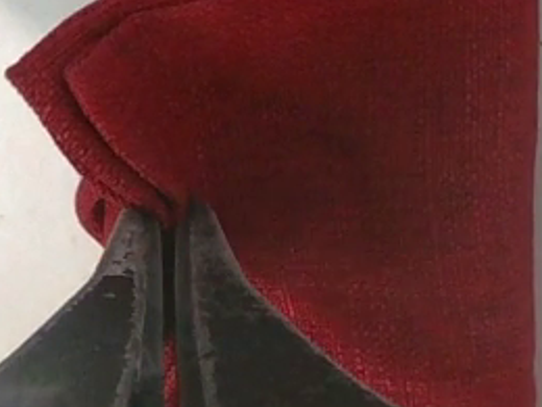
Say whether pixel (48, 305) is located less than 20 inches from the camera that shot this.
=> yes
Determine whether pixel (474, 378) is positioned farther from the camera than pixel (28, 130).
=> no
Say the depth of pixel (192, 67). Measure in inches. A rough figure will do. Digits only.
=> 5
